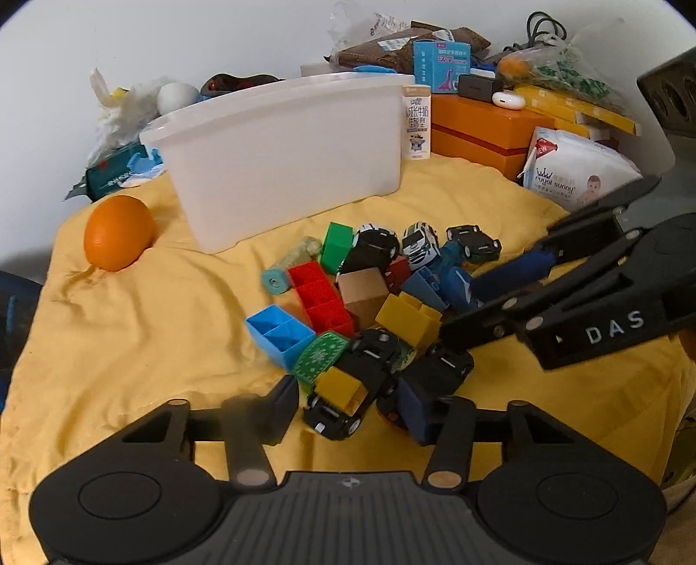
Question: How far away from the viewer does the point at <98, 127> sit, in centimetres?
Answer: 43.2

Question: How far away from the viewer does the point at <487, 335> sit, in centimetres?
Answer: 14.4

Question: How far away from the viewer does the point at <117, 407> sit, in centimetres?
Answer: 17.4

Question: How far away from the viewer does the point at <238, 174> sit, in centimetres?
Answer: 25.8

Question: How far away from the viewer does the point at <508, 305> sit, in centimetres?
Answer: 12.5

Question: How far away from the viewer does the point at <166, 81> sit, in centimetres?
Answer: 47.7

